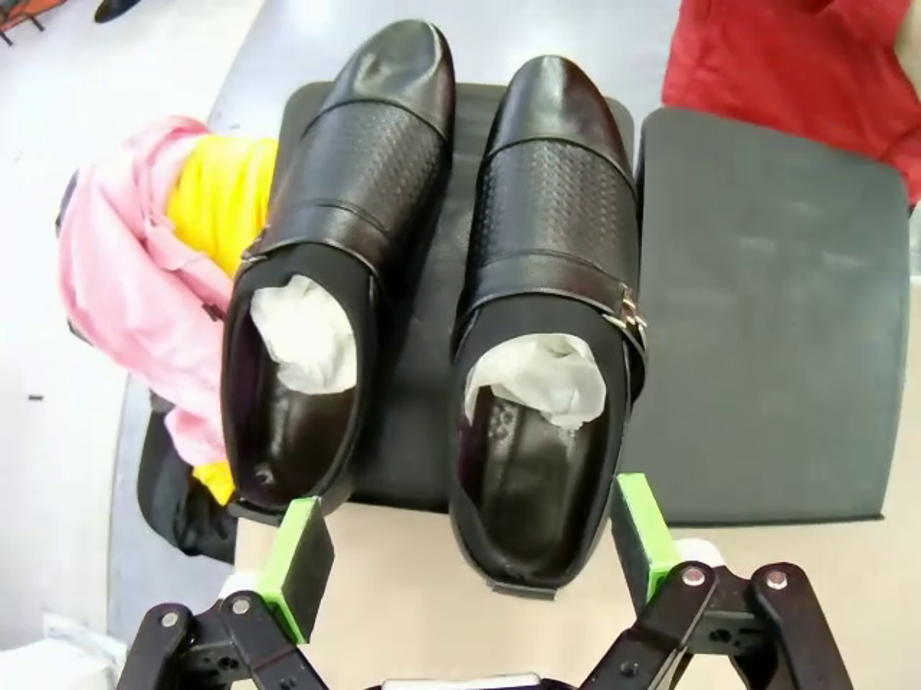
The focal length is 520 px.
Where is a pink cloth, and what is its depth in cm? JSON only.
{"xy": [135, 286], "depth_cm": 59.4}
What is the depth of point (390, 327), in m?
0.235
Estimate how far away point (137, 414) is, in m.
1.315
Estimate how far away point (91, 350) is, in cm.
136.0
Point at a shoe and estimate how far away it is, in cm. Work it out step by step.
Location: (554, 236)
Edge pixels: (457, 323), (641, 327)
Size in pixels = √((641 - 457)² + (327 - 323)²) = 184 px
Actual size ≈ 7.4 cm
Depth = focal length × actual size / size in pixels = 520 × 7.4 / 184 = 20.9 cm
